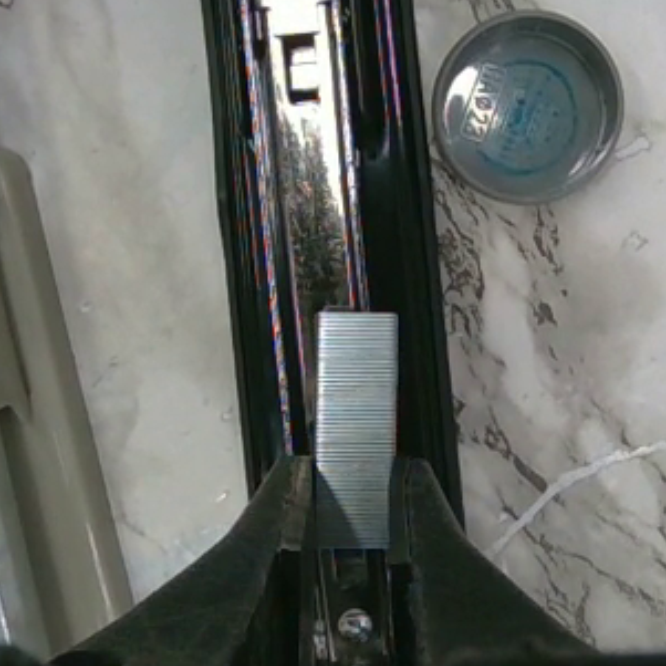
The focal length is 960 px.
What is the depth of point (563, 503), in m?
0.190
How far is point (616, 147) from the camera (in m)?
0.179
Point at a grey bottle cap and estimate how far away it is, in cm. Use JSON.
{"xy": [525, 96], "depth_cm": 16.3}
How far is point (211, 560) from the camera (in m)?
0.100
